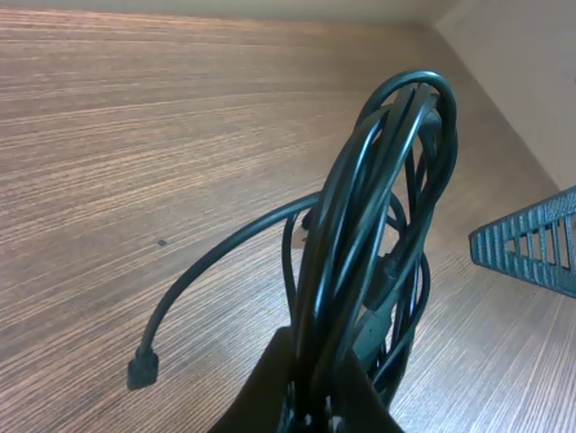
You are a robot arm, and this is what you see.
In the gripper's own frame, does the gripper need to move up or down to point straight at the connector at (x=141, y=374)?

Down

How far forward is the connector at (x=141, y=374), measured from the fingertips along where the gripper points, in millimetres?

91 mm

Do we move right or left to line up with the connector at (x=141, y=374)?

Left

